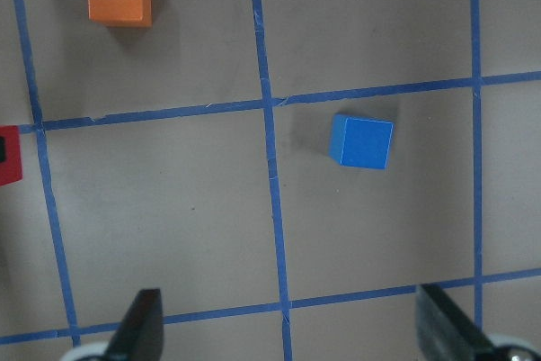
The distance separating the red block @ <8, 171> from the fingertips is 11.4 in.
